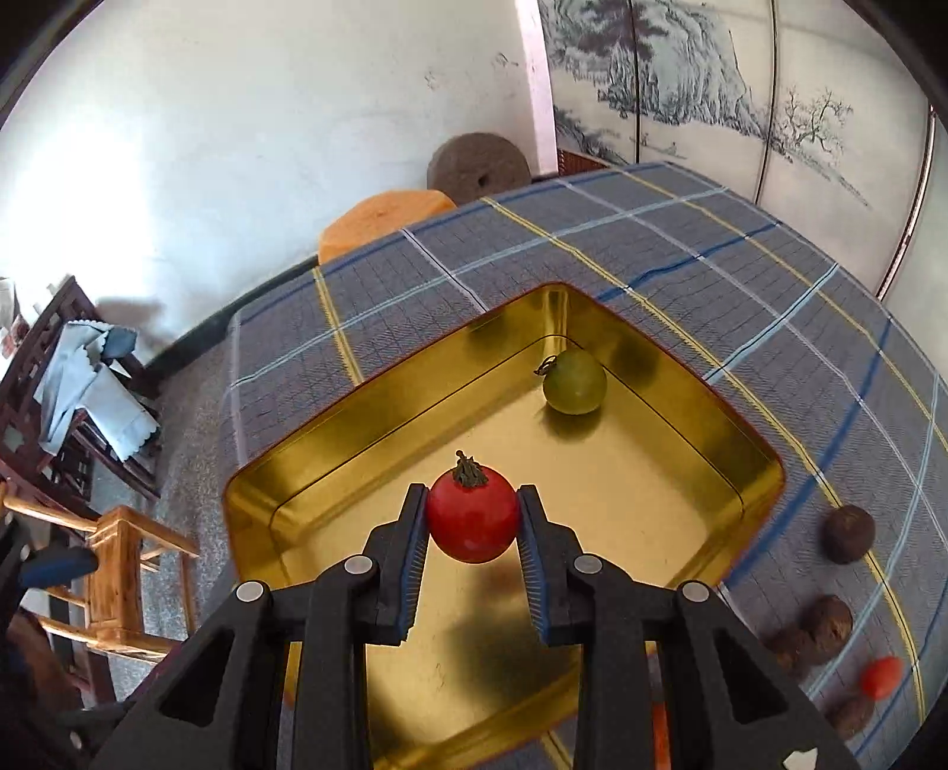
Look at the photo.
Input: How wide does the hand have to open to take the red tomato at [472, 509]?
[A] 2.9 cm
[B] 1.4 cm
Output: A
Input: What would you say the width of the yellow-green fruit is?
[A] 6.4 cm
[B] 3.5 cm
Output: B
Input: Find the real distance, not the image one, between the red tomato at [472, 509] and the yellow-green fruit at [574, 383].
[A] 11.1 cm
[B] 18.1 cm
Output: A
